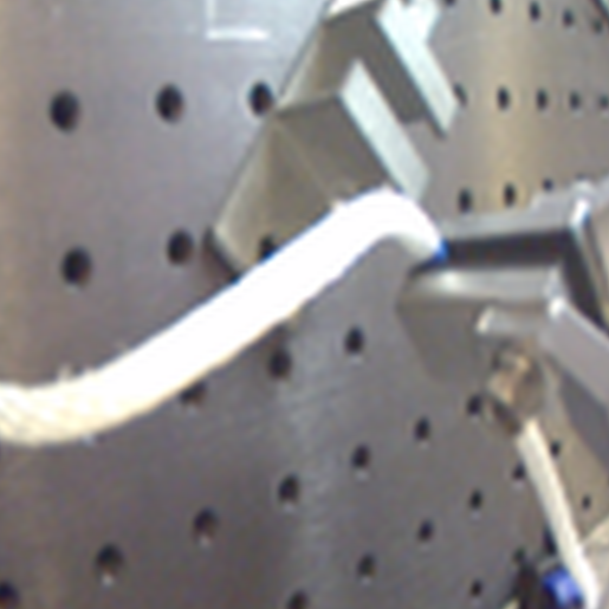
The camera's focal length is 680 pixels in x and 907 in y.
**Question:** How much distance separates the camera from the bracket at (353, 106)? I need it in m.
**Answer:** 0.141 metres

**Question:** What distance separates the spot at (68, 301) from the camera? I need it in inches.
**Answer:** 5.2 inches

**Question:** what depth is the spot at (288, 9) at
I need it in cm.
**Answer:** 16.4 centimetres

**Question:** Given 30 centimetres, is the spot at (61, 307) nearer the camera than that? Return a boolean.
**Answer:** true

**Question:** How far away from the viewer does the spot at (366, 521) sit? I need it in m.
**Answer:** 0.186 metres

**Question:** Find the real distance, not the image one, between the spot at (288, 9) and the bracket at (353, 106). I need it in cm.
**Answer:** 3.6 centimetres

